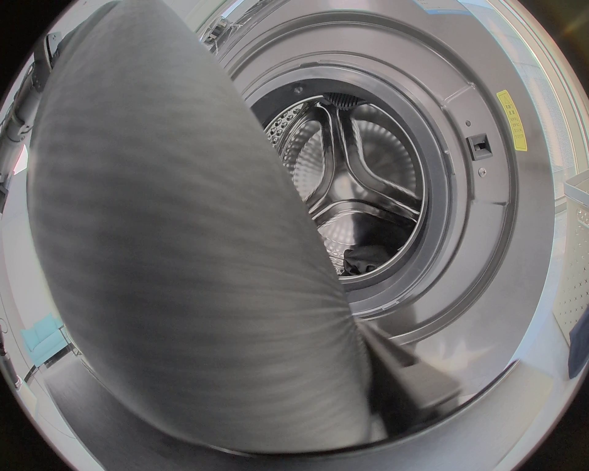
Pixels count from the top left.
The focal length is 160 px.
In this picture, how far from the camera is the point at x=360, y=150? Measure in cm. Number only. 36.1
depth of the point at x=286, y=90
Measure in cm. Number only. 14.4
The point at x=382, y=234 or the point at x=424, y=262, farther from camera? point at x=382, y=234
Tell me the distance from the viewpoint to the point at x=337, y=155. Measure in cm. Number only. 39.3
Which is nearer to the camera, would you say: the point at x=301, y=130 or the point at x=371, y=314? point at x=371, y=314
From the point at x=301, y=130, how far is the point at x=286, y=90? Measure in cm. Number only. 33.9
